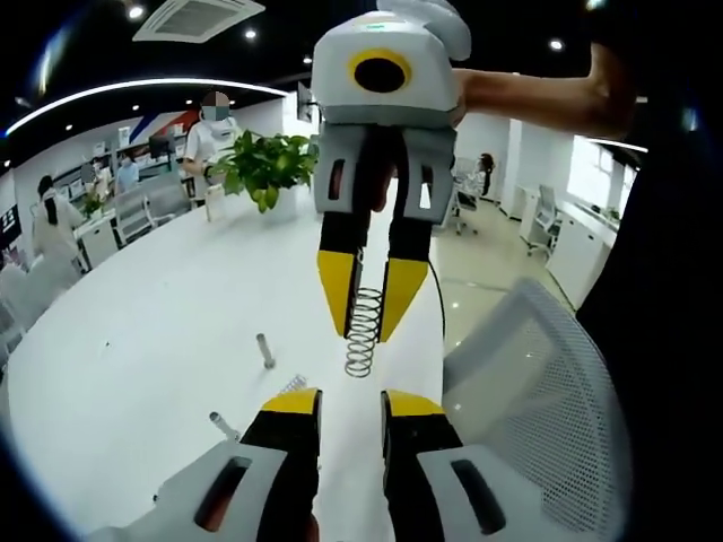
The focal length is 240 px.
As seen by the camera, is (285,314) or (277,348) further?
(285,314)

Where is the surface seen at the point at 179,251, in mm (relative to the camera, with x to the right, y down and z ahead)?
(-561, -97, 603)

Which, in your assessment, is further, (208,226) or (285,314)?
(208,226)

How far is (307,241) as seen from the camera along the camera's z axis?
64.5 cm

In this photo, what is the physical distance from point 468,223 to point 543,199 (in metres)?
1.377

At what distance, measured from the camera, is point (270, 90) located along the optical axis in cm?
425.0

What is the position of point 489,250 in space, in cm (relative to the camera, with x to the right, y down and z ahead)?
(163.2, -38.6, 257.4)

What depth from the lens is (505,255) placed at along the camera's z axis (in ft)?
8.060

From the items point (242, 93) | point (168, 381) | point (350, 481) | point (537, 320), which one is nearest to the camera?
point (350, 481)

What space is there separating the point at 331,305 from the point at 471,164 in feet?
11.903

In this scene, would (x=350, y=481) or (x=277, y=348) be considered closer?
(x=350, y=481)

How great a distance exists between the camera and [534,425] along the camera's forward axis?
6.81 inches

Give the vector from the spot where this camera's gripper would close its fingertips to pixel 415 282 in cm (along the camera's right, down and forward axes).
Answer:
(2.7, -5.8, 0.5)

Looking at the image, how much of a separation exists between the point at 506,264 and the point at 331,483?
2.728 meters

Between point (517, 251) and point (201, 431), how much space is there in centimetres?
340.3

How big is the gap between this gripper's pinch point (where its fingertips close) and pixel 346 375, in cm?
19.0

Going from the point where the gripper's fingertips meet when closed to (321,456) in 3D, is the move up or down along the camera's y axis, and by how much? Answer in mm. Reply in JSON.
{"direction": "down", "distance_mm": 125}

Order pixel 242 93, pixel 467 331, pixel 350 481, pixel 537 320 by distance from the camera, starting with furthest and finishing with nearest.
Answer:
1. pixel 242 93
2. pixel 467 331
3. pixel 537 320
4. pixel 350 481

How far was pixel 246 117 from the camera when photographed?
4810 mm

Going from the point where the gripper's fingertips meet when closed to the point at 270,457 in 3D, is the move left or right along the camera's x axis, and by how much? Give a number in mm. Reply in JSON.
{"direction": "left", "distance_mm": 28}

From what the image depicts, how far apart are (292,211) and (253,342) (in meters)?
0.571

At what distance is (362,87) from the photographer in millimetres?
86

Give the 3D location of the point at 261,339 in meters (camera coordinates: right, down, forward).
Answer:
(-0.114, 0.070, 0.268)

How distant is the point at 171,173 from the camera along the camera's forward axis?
5.431 feet

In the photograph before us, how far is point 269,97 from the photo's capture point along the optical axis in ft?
15.180

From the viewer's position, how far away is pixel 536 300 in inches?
8.07

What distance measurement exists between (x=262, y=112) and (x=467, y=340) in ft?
22.695
